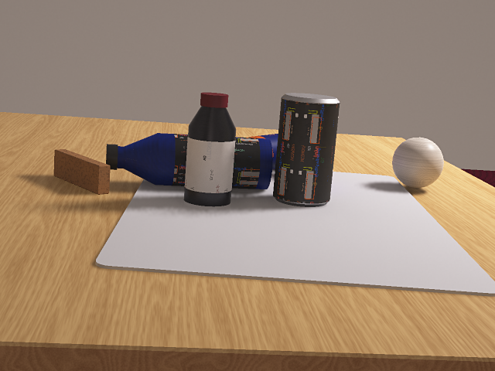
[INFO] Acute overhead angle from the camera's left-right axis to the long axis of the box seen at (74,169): 50°
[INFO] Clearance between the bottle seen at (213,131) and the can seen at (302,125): 54 millimeters
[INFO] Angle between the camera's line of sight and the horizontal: 12°
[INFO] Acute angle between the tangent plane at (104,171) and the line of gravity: 0°
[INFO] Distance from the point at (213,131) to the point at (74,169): 186 millimeters
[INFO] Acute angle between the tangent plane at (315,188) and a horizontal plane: 90°
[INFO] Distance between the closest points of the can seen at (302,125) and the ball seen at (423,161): 145 millimeters
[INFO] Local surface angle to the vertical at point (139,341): 90°
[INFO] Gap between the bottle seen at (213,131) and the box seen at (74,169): 85 millimeters
